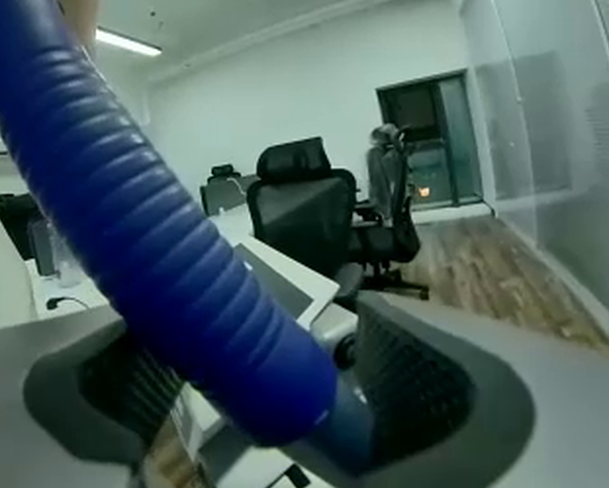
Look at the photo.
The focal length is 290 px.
**Question:** What's the distance between point (498, 30) and point (228, 102), in m?
**Answer:** 3.7

**Question:** Which is nearer to the camera, would you say: point (445, 220) or point (498, 30)?
**Answer:** point (498, 30)

**Question:** Which sits in front relative to the camera, point (226, 0) or point (228, 102)?
**Answer:** point (226, 0)

**Question:** How far away from the viewer does point (196, 147) sit, in m?
**Answer:** 4.5

**Question:** Give me the depth of point (359, 16). Answer in m.
**Answer:** 3.1

**Question:** How far is point (468, 247) from where the picture was taken, in m?
**Answer:** 2.8

**Question:** Determine the distance from point (445, 220) to point (226, 0). Answer in m.
**Answer:** 4.3

